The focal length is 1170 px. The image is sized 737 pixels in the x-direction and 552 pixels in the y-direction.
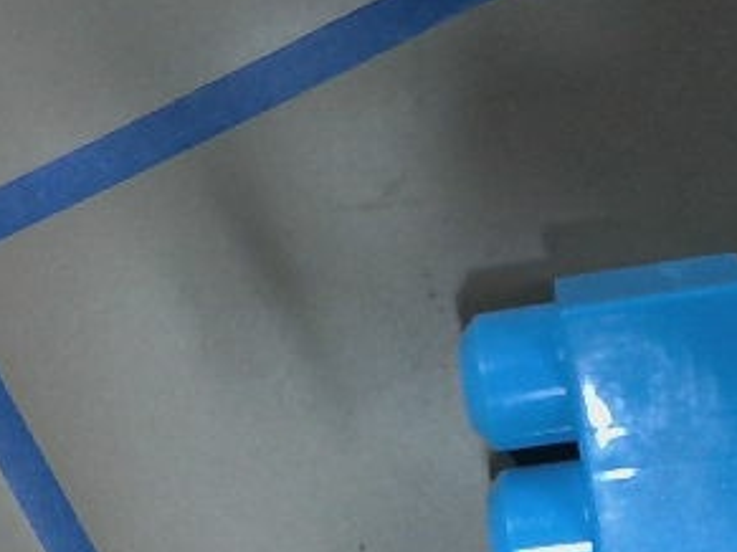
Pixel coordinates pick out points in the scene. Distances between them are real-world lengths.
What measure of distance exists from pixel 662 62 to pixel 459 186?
0.146 ft

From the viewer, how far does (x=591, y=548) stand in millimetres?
205

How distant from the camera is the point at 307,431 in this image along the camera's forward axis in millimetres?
234

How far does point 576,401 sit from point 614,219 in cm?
4.2

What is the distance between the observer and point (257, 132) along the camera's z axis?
0.224 metres

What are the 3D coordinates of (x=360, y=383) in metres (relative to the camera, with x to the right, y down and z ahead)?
(-0.001, 0.021, 0.231)

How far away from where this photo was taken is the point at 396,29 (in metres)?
0.218

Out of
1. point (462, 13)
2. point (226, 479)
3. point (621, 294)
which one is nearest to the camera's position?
point (621, 294)

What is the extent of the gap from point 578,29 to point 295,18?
53mm

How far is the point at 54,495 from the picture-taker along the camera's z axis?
9.52 inches

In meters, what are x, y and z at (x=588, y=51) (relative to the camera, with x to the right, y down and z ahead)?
(0.041, -0.042, 0.215)

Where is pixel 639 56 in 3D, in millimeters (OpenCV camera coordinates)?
(50, -41, 214)

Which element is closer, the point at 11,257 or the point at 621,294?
the point at 621,294

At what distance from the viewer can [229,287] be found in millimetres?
230

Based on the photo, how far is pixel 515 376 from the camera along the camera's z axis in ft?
0.675

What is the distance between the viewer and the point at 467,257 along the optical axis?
0.736 feet

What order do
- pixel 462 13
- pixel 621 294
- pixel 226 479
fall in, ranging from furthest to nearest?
pixel 226 479 → pixel 462 13 → pixel 621 294

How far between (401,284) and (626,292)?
0.157 feet

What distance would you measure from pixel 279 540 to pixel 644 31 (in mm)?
122

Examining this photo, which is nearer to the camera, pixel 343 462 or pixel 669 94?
pixel 669 94

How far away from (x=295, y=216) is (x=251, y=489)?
5.5cm

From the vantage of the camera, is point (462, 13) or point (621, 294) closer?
point (621, 294)

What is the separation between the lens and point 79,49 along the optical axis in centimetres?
22.4
